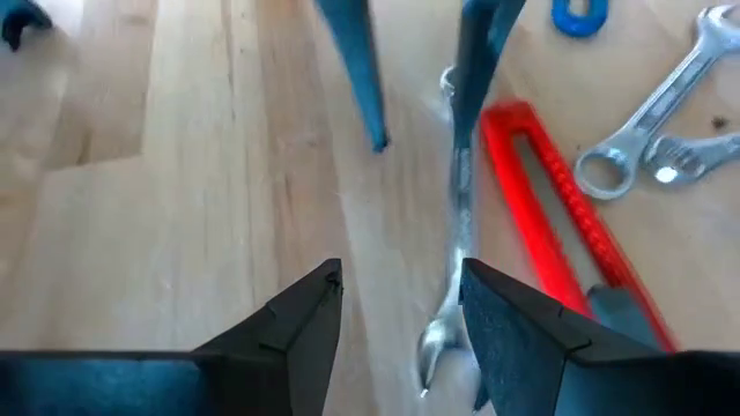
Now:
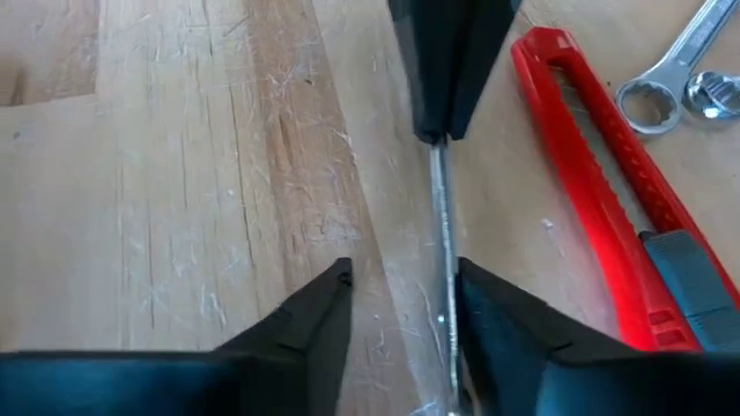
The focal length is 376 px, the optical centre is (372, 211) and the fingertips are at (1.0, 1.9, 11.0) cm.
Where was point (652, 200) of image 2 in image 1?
[602, 258]
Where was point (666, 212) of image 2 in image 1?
[614, 268]
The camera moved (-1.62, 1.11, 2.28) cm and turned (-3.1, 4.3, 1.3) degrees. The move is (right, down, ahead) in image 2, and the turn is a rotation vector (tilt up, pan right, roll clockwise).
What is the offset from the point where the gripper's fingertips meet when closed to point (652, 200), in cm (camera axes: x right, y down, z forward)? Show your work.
Same point in image 1: (602, 258)
Lens distortion: small
Corrected for the turn = (602, 258) rotated by (3.1, -4.3, -1.3) degrees = (565, 231)
Parallax in x = 565 − 652 = -87 px
Pixels from centre = 565 − 372 = 193 px
Depth = (focal length × move right − pixels from centre × move ahead) / parallax = (376 × (-1.62) − 193 × 2.28) / (-87) = (-609.12 − 440.04) / (-87) = -1049.16 / (-87) = 12.1 cm
Right of the camera = (x − centre x) × depth / focal length = (652 − 372) × 12.1 / 376 = 9.0 cm
Down from the camera = (y − centre y) × depth / focal length = (200 − 211) × 12.1 / 376 = -0.4 cm
Offset = (right, down, depth) − fingertips = (9.0, -0.4, 12.1) − (1.0, 1.9, 11.0) = (8.0, -2.3, 1.1) cm
Between the fingers? no
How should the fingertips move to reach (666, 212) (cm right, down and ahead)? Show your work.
Same point in image 1: (614, 268)
Lens distortion: small
Corrected for the turn = (614, 268) rotated by (3.1, -4.3, -1.3) degrees = (575, 240)
Parallax in x = 575 − 666 = -91 px
Pixels from centre = 575 − 372 = 203 px
Depth = (focal length × move right − pixels from centre × move ahead) / parallax = (376 × (-1.62) − 203 × 2.28) / (-91) = (-609.12 − 462.84) / (-91) = -1071.96 / (-91) = 11.8 cm
Right of the camera ≈ 9.4 cm
Down from the camera ≈ 0.0 cm
Offset = (right, down, depth) − fingertips = (9.4, 0.0, 11.8) − (1.0, 1.9, 11.0) = (8.4, -1.9, 0.8) cm
Between the fingers? no
